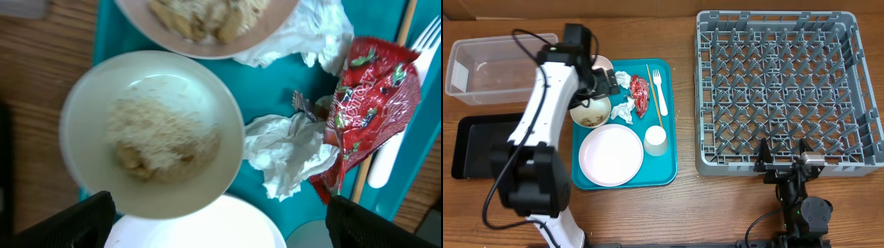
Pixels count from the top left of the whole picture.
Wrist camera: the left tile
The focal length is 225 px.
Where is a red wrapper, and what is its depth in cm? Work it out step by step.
Location: (369, 103)
Opposite edges: (329, 112), (393, 135)
Size in pixels = sqrt((393 - 329)**2 + (135 - 112)**2) = 68 px
True size ~ 5.0 cm
Distance from the camera = focal length * true size / size in pixels = 225 * 5.0 / 68 = 16.5 cm
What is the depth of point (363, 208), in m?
0.08
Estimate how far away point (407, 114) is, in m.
0.15
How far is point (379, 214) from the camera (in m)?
0.23
